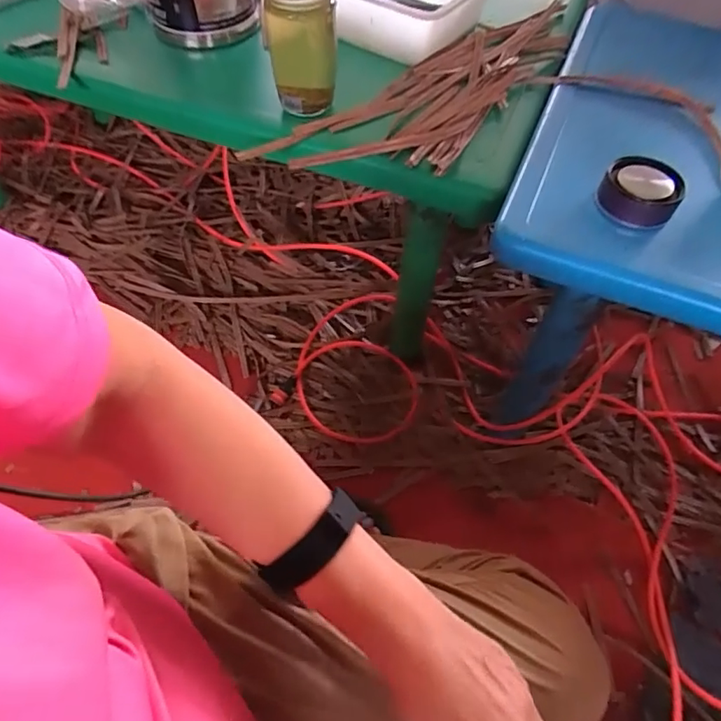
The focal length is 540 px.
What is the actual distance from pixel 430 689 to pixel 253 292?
900mm

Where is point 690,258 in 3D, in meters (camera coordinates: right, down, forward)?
(0.328, -0.101, 0.533)

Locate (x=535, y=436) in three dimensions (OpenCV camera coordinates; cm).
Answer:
(29.5, 12.8, 90.5)

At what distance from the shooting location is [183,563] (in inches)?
15.33

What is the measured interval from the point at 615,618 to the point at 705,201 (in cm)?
59.3

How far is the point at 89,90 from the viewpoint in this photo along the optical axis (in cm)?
68.7

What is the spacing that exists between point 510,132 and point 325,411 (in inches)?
21.13

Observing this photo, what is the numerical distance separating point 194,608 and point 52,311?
22.8 centimetres

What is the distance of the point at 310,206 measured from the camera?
3.954ft

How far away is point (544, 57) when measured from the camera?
754 mm

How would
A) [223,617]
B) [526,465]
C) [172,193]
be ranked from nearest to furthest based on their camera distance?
[223,617] < [526,465] < [172,193]

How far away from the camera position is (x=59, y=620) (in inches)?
7.86

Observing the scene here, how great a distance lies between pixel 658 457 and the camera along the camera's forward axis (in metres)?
0.935

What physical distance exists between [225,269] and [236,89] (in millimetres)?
480

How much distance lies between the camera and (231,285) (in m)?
1.114

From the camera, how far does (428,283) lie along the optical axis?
884 mm

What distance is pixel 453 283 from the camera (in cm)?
114.4

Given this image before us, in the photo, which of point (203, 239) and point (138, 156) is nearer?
point (203, 239)

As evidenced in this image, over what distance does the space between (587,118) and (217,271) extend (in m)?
0.756

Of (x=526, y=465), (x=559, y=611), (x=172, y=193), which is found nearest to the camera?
(x=559, y=611)

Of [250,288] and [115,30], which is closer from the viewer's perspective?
[115,30]

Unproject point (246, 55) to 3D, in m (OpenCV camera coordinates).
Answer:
(-0.154, -0.411, 0.722)

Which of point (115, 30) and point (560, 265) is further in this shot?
point (115, 30)
